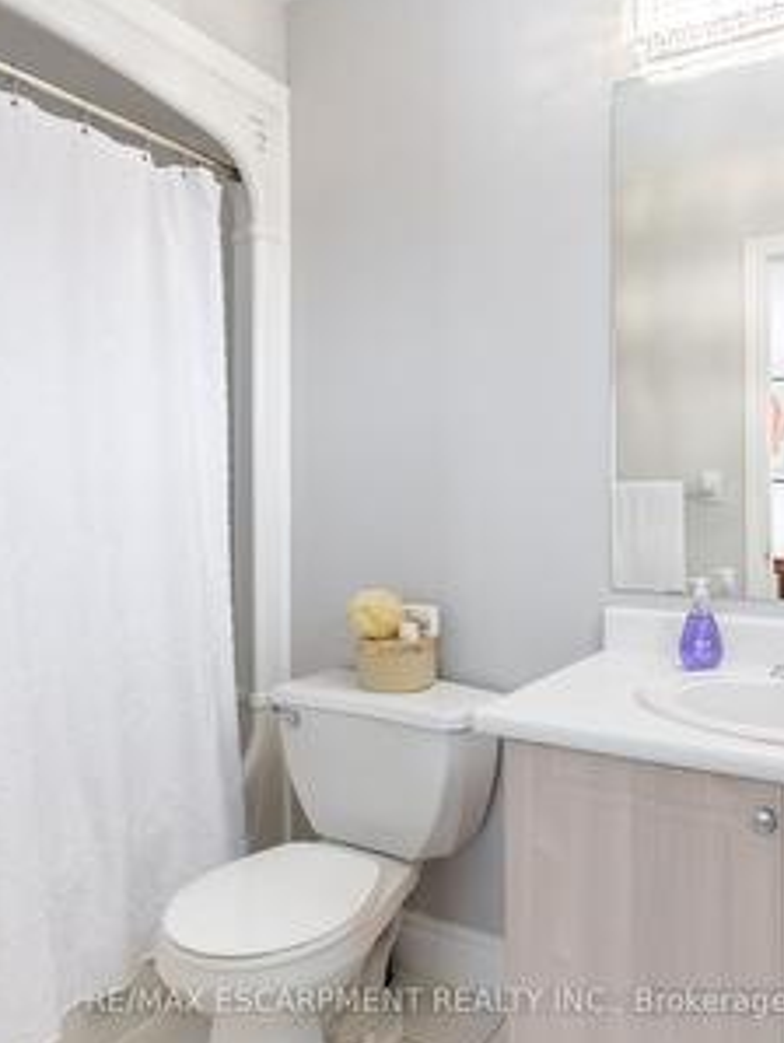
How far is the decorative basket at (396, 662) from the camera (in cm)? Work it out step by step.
Endpoints: (355, 665), (437, 665)
Actual size ≈ 17.4 cm
Size in pixels = 437 − 355 = 82 px
Focal length ≈ 840 px
Depth = focal length × actual size ÷ size in pixels = 840 × 17.4 ÷ 82 = 178.2 cm
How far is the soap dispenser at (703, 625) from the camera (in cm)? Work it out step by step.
Endpoints: (701, 577), (701, 672)
Actual size ≈ 17.3 cm
Size in pixels = 672 − 577 = 95 px
Depth = focal length × actual size ÷ size in pixels = 840 × 17.3 ÷ 95 = 153.0 cm
